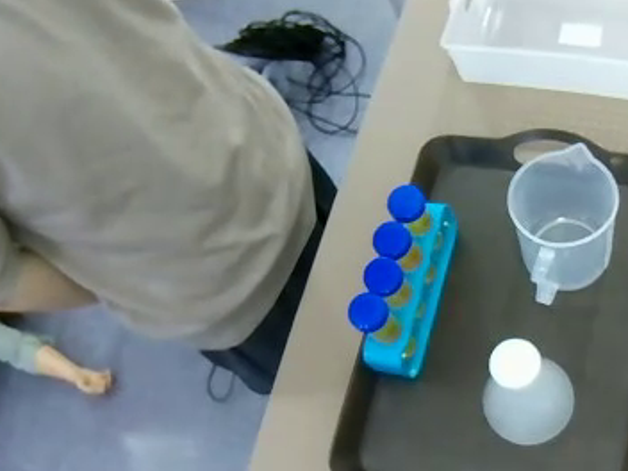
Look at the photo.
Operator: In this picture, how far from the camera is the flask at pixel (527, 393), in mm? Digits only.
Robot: 470
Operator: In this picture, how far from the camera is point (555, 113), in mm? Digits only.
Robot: 699
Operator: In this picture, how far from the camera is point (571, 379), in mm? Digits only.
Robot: 559
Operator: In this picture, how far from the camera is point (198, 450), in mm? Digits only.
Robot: 1712
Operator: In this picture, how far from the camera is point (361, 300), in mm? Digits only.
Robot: 556
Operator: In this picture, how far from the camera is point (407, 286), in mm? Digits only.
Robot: 600
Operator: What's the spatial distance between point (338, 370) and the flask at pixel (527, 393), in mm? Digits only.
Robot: 237
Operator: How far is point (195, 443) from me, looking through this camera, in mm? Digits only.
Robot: 1723
